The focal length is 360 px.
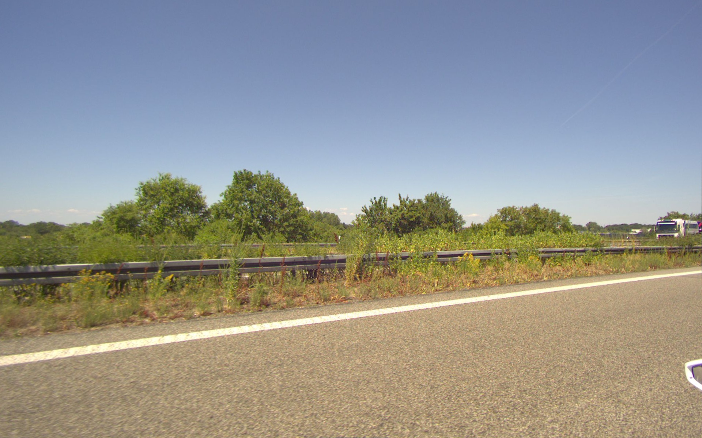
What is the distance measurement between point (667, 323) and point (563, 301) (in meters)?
1.63

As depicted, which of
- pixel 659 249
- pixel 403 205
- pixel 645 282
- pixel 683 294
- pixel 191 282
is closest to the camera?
pixel 191 282

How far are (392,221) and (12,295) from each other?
34762 millimetres

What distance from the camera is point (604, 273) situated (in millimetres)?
11130

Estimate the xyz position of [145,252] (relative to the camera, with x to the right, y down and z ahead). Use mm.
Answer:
(-3910, 548, 6751)

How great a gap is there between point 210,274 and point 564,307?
22.8ft

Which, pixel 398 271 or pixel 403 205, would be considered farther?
pixel 403 205

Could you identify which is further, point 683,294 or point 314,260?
point 683,294

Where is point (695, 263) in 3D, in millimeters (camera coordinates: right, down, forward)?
(14586, 1718, 15343)

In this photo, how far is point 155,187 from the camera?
1279 inches

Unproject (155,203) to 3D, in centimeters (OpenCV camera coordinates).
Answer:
(-1808, -160, 3285)

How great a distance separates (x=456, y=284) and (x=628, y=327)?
3848 millimetres

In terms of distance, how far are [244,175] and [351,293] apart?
28795mm

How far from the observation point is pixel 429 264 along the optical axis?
32.2 feet

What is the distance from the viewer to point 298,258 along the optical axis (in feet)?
26.7

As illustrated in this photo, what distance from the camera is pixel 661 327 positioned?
5.42m

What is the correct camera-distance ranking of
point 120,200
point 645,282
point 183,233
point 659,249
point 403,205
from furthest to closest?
1. point 403,205
2. point 120,200
3. point 183,233
4. point 659,249
5. point 645,282

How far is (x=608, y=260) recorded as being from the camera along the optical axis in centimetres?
1345

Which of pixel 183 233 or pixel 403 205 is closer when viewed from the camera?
pixel 183 233

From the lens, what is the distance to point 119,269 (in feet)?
21.0

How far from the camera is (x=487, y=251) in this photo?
451 inches

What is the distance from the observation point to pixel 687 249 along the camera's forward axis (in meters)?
17.7

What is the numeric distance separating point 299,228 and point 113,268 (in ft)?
91.2
